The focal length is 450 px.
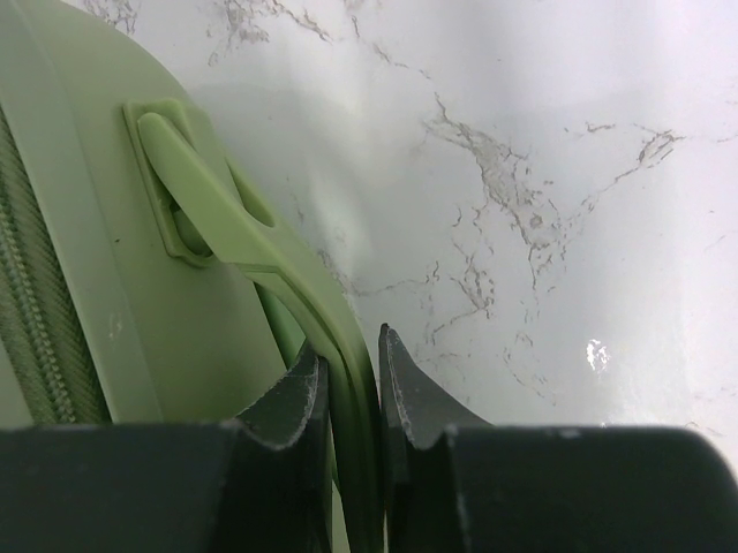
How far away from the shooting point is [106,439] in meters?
0.034

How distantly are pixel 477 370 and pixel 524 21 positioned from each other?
0.415ft

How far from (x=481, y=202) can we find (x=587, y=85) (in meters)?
0.051

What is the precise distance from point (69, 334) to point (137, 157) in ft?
0.150

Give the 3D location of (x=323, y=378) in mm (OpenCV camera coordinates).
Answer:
(-10, 23, 101)

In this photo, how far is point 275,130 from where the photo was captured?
195mm

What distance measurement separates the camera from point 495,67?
0.158m

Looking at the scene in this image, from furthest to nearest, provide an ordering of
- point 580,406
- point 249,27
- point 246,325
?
point 249,27
point 580,406
point 246,325

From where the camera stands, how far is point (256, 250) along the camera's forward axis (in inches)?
4.20

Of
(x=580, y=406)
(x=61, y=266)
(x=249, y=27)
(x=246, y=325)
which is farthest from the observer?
(x=249, y=27)

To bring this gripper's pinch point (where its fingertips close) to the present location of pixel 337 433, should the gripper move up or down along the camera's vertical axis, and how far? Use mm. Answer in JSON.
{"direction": "down", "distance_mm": 18}

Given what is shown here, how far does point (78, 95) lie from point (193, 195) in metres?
0.030

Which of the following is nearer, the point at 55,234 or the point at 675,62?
the point at 55,234

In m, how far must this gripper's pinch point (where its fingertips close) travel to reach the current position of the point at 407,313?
0.040

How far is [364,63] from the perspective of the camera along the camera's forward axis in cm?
17.6

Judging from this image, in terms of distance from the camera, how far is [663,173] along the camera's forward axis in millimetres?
144

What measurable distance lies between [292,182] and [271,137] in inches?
0.87

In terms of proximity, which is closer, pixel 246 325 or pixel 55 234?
pixel 55 234

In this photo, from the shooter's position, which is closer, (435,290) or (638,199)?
(638,199)

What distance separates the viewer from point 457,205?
170mm

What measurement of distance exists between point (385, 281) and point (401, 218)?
0.087ft

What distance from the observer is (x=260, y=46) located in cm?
19.2

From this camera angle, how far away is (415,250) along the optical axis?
17.9 centimetres

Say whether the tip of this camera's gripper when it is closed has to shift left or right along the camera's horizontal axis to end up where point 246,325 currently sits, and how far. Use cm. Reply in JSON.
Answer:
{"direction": "left", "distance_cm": 3.5}

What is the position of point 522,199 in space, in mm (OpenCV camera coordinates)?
(56, -28, 161)

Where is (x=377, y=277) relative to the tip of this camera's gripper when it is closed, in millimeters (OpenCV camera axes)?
(6, -21, 37)

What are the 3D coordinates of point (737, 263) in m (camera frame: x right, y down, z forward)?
(0.116, -0.005, 0.140)
